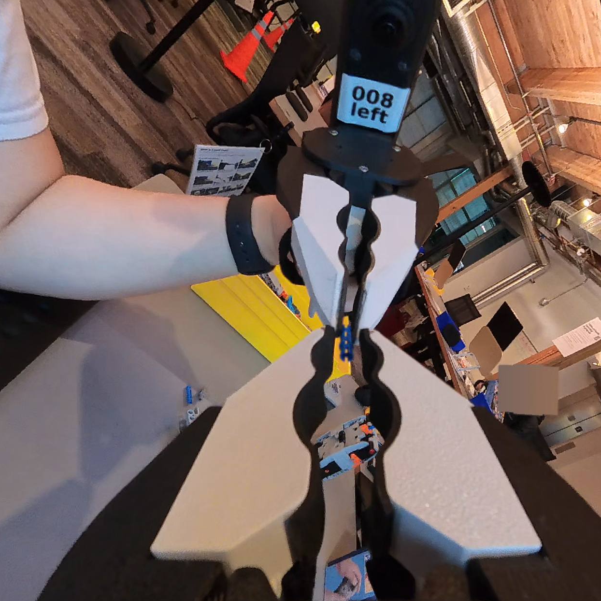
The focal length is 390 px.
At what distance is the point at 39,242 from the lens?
307 millimetres

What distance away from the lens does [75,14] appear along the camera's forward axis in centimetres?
257.2

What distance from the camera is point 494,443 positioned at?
7.5cm

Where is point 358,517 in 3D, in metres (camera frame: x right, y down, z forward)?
(0.102, 0.384, 0.620)

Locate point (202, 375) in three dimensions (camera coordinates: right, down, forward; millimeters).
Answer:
(-125, 107, 528)

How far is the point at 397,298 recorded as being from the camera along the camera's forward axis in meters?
3.624

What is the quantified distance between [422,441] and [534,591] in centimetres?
3.4

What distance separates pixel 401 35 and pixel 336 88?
4.6 centimetres

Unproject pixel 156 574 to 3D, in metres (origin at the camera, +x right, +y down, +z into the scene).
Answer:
(-0.022, 0.043, 0.058)

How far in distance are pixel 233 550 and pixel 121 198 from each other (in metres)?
0.309

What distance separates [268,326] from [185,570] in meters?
0.578

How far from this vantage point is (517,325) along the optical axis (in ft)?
7.736

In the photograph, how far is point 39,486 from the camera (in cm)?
31.0

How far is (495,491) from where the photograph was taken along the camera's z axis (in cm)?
6.4

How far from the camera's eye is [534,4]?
524.8 centimetres

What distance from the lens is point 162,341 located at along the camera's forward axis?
0.510 m
